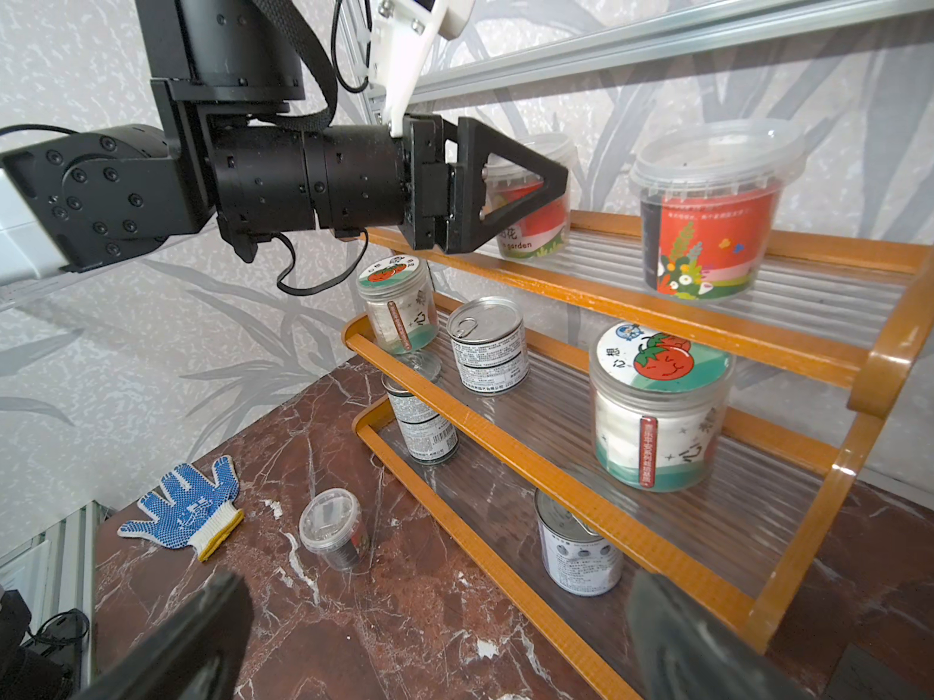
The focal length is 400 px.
As far as I can tell, the tin can at <429, 433> is 50 cm from the camera.
From the hand's current position, the tin can at <429, 433> is to the left.
Aligning the TCP with the white-lidded jar at <663, 380> requires a shift to the right.
Measured from the camera, the white-lidded jar at <663, 380> is 24 cm away.
